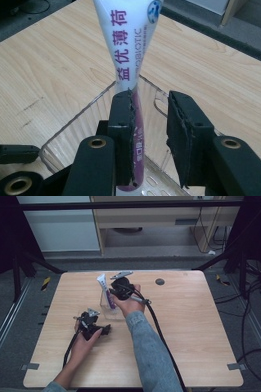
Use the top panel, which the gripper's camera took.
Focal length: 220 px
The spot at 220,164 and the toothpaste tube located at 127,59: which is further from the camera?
toothpaste tube located at 127,59
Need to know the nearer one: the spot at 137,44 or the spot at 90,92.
spot at 137,44
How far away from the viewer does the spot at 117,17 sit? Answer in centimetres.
11.0
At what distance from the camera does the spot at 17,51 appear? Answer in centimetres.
35.0
